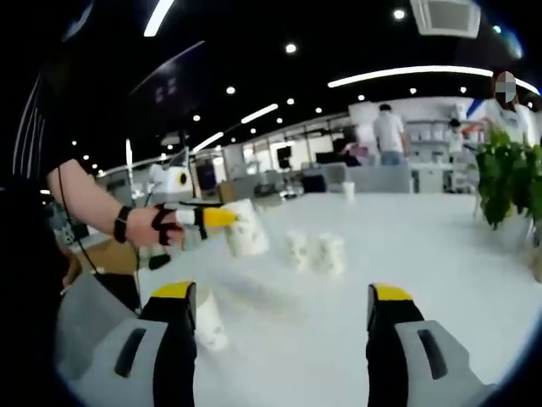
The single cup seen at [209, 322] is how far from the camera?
about 19.3 cm
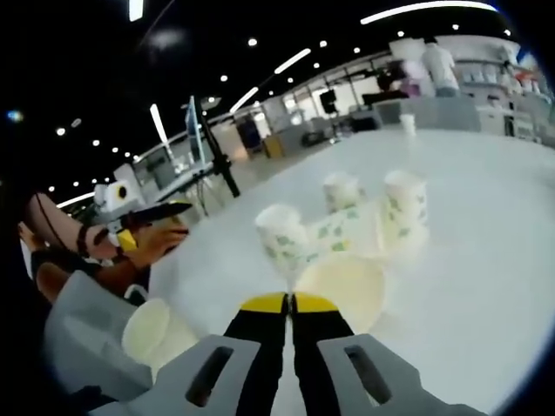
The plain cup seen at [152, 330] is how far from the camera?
about 11.3 cm
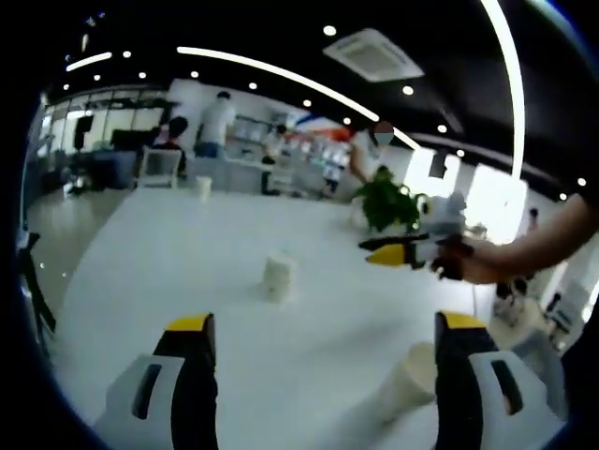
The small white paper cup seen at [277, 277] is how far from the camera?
about 33.8 cm
